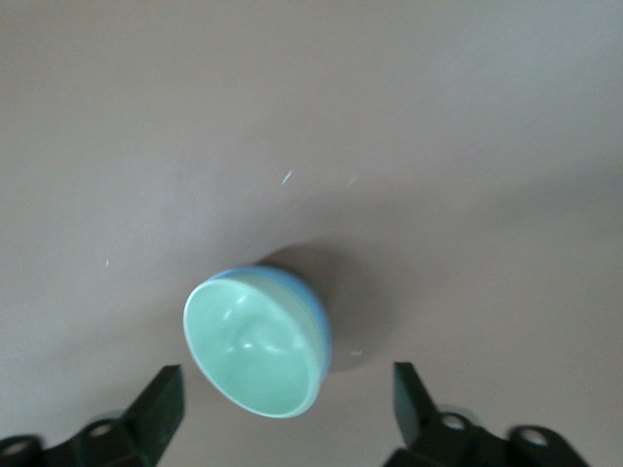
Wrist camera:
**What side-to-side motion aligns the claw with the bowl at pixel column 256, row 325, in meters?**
0.039 meters to the left

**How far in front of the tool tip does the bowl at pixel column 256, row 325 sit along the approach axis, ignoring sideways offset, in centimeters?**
16.9 centimeters

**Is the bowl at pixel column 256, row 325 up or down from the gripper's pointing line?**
down

